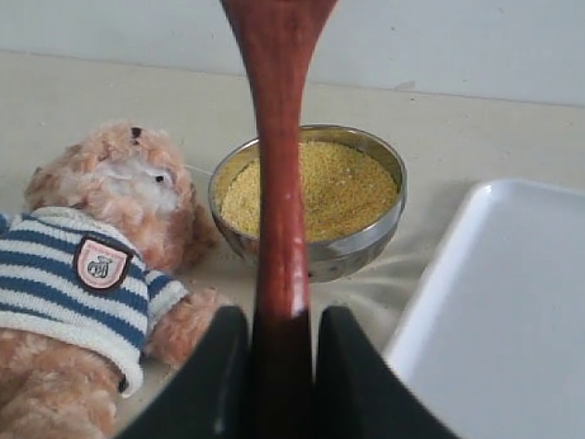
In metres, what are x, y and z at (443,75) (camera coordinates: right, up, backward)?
(0.149, 0.143, -0.615)

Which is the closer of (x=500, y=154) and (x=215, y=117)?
(x=500, y=154)

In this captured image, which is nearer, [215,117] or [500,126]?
[500,126]

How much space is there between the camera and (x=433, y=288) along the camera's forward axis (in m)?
0.425

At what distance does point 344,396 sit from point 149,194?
35.1 cm

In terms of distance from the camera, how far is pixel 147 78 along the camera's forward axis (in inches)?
29.16

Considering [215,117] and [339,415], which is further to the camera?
[215,117]

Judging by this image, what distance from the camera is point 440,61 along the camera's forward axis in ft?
1.990

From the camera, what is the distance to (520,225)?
467 mm

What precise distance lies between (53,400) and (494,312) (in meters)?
0.266

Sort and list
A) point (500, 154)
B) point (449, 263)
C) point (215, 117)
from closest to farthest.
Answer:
1. point (449, 263)
2. point (500, 154)
3. point (215, 117)

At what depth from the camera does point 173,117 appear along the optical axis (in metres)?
0.660

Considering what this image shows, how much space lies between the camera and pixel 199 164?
584mm

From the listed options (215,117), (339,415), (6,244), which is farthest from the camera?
(215,117)

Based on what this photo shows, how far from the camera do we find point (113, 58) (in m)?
0.784

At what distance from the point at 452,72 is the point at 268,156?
537 millimetres

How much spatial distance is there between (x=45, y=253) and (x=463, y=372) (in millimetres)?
254

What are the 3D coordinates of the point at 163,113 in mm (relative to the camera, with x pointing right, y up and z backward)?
(-140, 115, -670)

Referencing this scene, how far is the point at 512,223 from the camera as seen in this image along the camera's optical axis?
0.469m

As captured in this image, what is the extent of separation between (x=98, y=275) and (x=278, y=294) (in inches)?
11.25

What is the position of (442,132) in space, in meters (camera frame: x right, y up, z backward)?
(0.138, 0.080, -0.575)

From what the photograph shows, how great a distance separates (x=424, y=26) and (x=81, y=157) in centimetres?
35.0

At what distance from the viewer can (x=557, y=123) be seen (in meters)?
0.563
